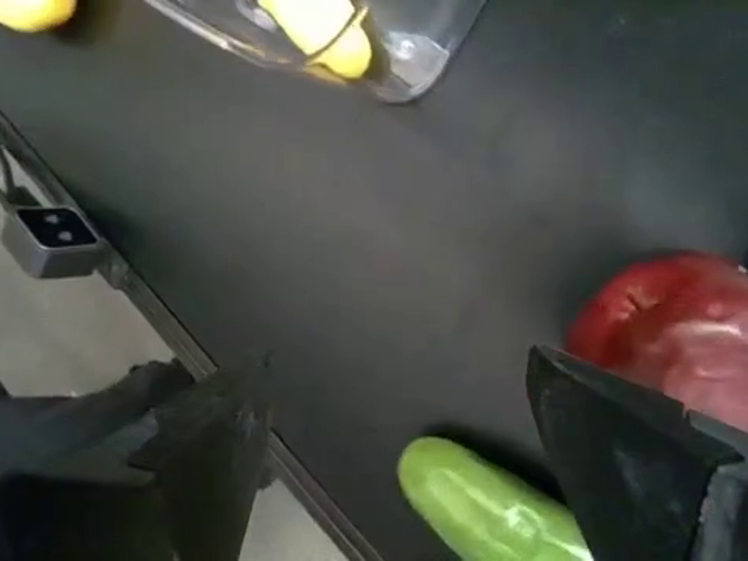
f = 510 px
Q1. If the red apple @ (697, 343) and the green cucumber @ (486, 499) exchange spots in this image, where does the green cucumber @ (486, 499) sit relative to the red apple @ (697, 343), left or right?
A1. Right.

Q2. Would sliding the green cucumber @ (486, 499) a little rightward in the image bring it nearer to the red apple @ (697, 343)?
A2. Yes.

